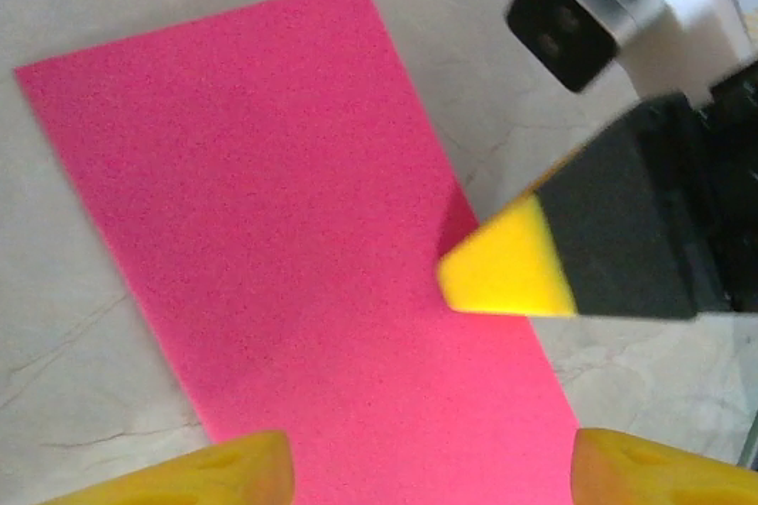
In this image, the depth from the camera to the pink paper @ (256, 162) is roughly 16.2 centimeters.
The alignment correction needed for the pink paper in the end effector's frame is 5.0 centimeters to the left and 2.4 centimeters up.
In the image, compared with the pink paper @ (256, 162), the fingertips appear lower.
